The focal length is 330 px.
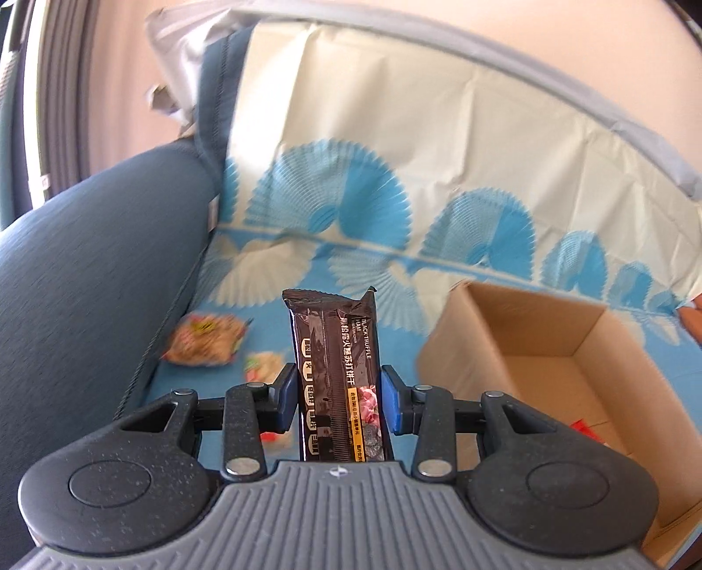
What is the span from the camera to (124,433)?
0.204 ft

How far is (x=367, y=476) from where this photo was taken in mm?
58

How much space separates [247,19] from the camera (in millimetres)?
405

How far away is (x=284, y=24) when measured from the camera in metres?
0.42

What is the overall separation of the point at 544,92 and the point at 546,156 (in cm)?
14.8

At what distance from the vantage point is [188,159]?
446 millimetres

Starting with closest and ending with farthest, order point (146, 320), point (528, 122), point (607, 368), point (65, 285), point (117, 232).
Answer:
1. point (65, 285)
2. point (117, 232)
3. point (146, 320)
4. point (607, 368)
5. point (528, 122)

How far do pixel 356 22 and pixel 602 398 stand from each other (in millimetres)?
721

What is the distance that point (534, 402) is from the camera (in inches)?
13.02

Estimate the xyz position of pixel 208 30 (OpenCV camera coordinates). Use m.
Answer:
(-0.232, -0.458, 0.396)

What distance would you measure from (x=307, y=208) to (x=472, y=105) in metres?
0.36

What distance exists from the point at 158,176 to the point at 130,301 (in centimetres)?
20.5

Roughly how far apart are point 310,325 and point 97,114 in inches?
34.98

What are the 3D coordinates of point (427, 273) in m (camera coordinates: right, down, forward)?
(0.148, -0.033, 0.546)

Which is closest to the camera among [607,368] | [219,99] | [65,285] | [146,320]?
[65,285]

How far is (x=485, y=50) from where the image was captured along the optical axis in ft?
1.49

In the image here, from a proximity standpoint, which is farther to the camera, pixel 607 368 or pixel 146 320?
pixel 607 368

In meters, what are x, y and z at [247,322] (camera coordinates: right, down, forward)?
(-0.108, 0.035, 0.369)

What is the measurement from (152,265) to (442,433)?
1.011ft

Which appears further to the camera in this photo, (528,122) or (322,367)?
(528,122)

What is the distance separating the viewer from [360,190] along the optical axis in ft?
1.63

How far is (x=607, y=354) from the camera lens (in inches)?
13.74

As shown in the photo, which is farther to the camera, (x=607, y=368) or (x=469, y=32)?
(x=469, y=32)
